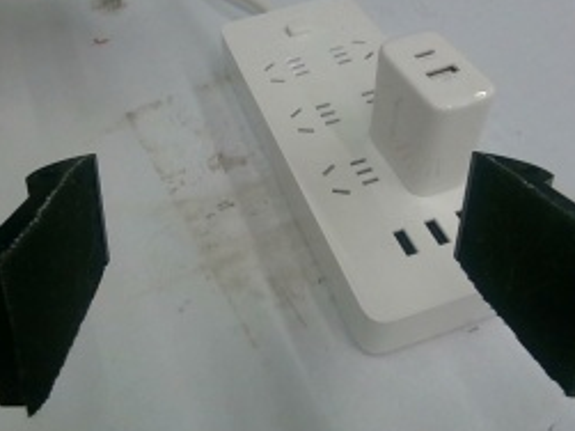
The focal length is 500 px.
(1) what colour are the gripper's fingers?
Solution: black
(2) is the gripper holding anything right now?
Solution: no, nothing
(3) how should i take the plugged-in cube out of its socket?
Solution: grip its sides firmly and pull straight out
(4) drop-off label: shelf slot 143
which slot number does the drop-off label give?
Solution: the label says slot 143.
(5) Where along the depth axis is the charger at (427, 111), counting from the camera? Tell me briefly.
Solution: About 18.7 cm.
